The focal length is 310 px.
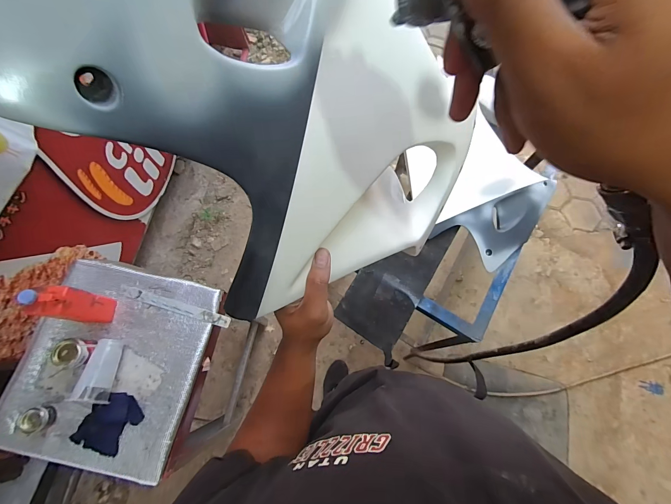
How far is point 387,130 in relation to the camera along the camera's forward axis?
1.214 feet

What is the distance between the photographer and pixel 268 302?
0.320 metres

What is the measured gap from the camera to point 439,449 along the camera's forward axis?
0.292 metres

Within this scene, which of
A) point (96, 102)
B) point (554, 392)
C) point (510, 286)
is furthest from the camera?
point (510, 286)

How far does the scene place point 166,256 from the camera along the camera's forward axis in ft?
5.302

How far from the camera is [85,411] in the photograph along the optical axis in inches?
31.33

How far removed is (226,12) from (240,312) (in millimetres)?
244

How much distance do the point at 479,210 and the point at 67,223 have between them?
4.540 ft

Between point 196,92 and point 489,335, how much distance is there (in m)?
1.762

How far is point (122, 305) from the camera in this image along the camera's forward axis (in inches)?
35.06

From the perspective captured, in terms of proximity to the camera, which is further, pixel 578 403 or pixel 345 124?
pixel 578 403

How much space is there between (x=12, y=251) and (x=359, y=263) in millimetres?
1136

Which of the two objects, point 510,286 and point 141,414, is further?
point 510,286

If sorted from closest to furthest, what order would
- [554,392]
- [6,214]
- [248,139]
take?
[248,139] < [6,214] < [554,392]

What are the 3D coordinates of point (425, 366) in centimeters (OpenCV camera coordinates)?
(43.0, 54.6, 145.3)

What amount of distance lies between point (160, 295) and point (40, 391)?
0.358m

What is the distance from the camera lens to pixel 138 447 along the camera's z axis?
77.5 cm

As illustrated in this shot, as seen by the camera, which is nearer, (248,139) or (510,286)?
(248,139)

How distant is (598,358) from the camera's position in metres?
1.518

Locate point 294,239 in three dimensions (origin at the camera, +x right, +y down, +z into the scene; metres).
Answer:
(-0.041, -0.013, 0.310)

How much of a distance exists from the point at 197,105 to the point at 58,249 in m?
1.227

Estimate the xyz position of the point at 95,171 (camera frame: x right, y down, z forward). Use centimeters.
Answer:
(-90.0, -30.0, 114.6)

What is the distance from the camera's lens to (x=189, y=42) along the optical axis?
0.198 metres
